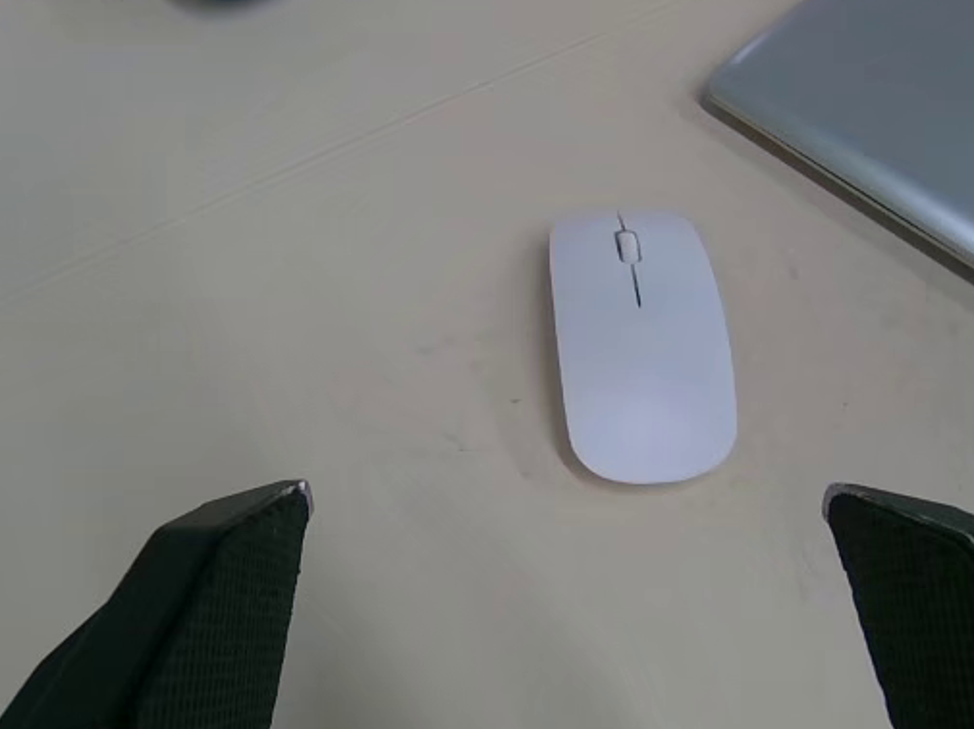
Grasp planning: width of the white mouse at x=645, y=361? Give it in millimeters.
That'd be about 55 millimeters.
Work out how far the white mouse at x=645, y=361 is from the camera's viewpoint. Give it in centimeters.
25.2 centimeters.
